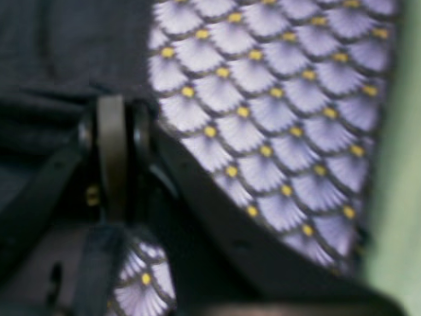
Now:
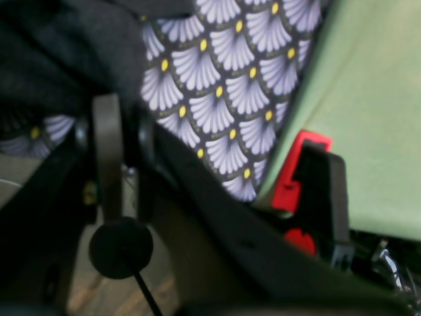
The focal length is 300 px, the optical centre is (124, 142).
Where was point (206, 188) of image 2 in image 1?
on the gripper
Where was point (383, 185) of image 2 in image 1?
out of view
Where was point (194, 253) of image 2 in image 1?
on the gripper
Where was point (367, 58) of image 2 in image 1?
out of view
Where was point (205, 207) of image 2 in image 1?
on the gripper
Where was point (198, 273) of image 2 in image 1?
on the gripper
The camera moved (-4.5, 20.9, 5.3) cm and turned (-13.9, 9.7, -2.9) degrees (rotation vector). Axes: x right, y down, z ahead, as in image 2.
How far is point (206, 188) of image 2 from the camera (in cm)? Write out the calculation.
In image 1: it moves with the camera, so can't triangulate
Estimated depth ≈ 7.3 cm
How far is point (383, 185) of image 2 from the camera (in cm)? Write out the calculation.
In image 1: out of view, so can't triangulate
Estimated depth ≈ 24.5 cm
